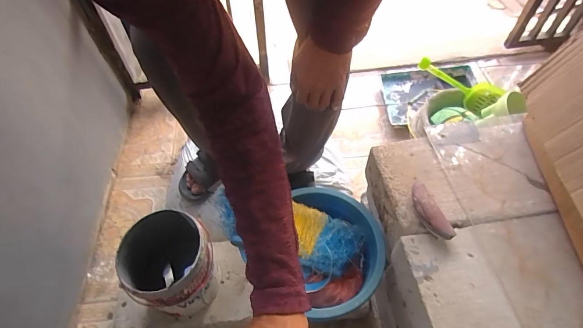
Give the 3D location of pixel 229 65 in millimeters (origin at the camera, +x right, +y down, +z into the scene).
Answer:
(-63, -100, 339)

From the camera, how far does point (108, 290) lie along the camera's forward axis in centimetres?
92.0

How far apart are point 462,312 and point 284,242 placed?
34.4 cm

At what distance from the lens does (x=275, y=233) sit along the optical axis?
0.329 meters

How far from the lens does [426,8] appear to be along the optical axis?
7.506ft

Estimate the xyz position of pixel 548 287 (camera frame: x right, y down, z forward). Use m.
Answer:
(0.393, 0.188, 0.514)

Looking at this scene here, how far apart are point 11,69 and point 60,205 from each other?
0.335 m

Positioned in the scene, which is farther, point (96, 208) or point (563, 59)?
point (96, 208)

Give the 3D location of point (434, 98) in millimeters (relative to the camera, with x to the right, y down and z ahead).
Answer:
(421, -192, 991)

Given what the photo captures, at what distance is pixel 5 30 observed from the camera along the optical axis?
0.731 m

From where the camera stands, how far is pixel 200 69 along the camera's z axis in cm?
31.8

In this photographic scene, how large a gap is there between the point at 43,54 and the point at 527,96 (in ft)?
3.574

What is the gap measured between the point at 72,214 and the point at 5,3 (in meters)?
0.519

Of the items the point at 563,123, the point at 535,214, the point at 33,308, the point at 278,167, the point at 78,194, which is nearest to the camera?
the point at 278,167

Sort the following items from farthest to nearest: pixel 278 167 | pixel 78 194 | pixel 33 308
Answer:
pixel 78 194
pixel 33 308
pixel 278 167

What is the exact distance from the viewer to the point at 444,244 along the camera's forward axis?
1.836 feet

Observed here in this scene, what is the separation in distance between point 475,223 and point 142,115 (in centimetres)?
119.7

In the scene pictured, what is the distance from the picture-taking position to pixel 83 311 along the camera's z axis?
89.5cm

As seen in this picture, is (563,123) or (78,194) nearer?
(563,123)

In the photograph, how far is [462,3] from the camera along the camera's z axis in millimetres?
2252

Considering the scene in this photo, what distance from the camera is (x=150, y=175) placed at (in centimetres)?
115.0

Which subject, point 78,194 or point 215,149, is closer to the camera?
point 215,149

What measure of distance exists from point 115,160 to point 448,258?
1078 mm
